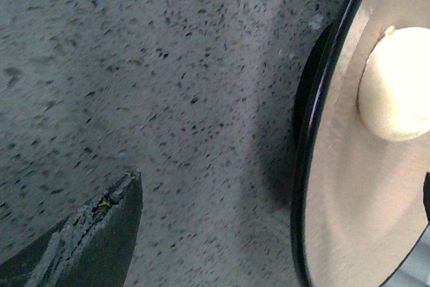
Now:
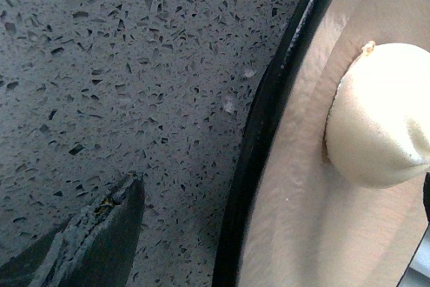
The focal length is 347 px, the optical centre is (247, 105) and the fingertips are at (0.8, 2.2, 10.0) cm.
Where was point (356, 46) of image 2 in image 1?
[380, 30]
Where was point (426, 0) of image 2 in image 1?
out of view
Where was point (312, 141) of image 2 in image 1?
[348, 102]
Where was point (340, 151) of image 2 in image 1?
[369, 112]
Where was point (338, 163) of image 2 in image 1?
[367, 120]
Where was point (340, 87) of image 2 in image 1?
[369, 62]
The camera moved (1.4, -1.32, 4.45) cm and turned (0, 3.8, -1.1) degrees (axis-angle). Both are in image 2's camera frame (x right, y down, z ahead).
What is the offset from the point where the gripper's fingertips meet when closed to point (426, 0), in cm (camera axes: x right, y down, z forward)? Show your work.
In image 1: out of view, so can't triangulate
Depth by eye ≈ 15.8 cm
Right of the camera = (x − centre x) × depth ÷ focal length = (426 − 247) × 15.8 ÷ 347 = 8.2 cm
Down from the camera = (y − centre y) × depth ÷ focal length = (0 − 105) × 15.8 ÷ 347 = -4.8 cm
Offset = (right, down, depth) − fingertips = (8.2, -4.8, 15.8) − (0.8, 2.2, 10.0) = (7.4, -7.0, 5.8) cm
Is that point where the fingertips would close? no
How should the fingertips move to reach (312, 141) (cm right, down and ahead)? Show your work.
In image 1: (348, 102)
Lens distortion: small
With the camera's turn undone = (348, 102) rotated by (0, -3.8, 1.1) degrees = (324, 104)
Disparity in y = 104 − 141 = -37 px
Pixels from centre = 104 − 105 = -1 px
Depth = (focal length × move down − pixels from centre × move ahead) ÷ disparity = (347 × (-1.32) − (-1) × 4.45) ÷ (-37) = (-458.04 − (-4.45)) ÷ (-37) = -453.59 ÷ (-37) = 12.3 cm
Right of the camera = (x − centre x) × depth ÷ focal length = (312 − 247) × 12.3 ÷ 347 = 2.3 cm
Down from the camera = (y − centre y) × depth ÷ focal length = (141 − 105) × 12.3 ÷ 347 = 1.3 cm
Offset = (right, down, depth) − fingertips = (2.3, 1.3, 12.3) − (0.8, 2.2, 10.0) = (1.5, -0.9, 2.3) cm
Is that point where the fingertips would close? no
